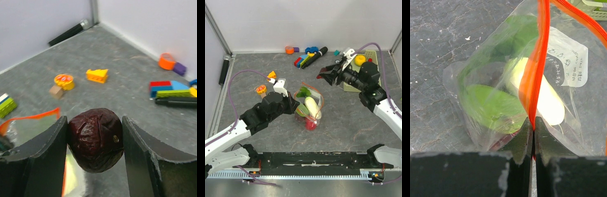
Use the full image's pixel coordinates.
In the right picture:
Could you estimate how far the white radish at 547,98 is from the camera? Approx. 0.269 m
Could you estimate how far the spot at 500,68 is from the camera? Approx. 0.352 m
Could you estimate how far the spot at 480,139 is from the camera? Approx. 0.320 m
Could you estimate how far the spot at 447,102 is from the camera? Approx. 0.319 m
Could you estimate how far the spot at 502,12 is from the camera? Approx. 0.383 m
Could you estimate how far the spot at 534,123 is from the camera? Approx. 0.123 m
